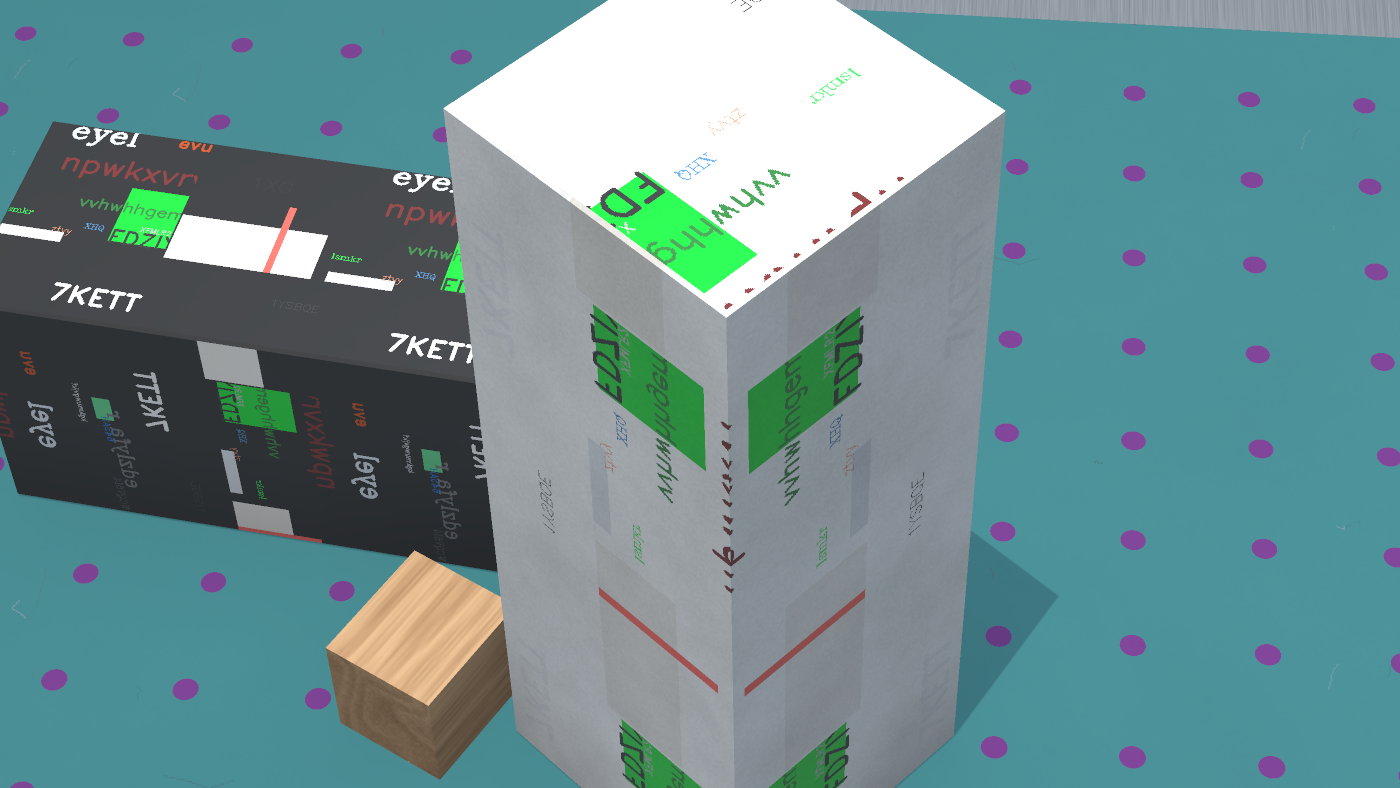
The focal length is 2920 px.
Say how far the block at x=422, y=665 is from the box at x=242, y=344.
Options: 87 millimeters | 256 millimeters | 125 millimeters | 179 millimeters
87 millimeters
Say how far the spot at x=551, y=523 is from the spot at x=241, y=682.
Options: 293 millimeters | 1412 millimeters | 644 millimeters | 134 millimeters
134 millimeters
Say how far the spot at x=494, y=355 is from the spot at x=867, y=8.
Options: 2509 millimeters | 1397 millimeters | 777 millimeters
1397 millimeters
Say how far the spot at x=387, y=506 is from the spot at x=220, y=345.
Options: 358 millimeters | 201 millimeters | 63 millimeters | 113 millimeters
63 millimeters
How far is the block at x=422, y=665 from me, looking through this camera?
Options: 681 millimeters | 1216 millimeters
681 millimeters
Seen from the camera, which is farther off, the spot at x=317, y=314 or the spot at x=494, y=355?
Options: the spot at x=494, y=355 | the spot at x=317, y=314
the spot at x=317, y=314
